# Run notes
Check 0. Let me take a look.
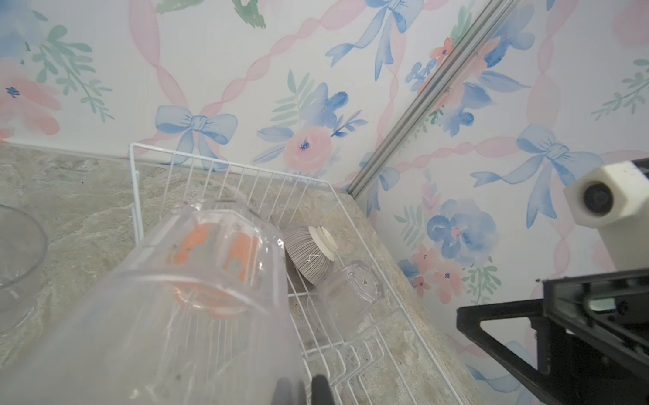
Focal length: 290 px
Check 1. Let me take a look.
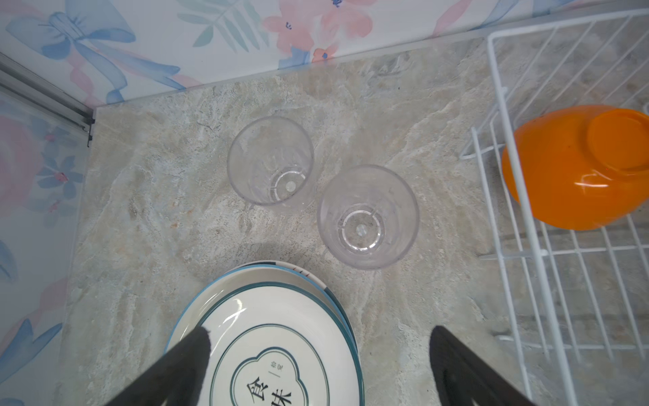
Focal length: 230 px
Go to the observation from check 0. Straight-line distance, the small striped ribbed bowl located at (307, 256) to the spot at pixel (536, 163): 50 cm.
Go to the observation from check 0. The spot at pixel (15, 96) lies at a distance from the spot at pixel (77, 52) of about 10 cm.
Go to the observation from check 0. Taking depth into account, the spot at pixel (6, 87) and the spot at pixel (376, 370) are 63 cm apart.
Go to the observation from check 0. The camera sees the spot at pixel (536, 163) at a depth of 63 cm.
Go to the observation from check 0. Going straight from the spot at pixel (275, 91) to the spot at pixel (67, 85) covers 32 cm.
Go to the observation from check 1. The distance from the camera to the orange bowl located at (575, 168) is 19 cm.
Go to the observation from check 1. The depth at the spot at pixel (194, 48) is 32 cm.
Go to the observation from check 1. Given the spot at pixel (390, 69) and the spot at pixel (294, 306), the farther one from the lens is the spot at pixel (390, 69).
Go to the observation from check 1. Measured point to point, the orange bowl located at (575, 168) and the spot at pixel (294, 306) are 27 cm apart.
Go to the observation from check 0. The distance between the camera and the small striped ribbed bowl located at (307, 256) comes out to 45 cm.
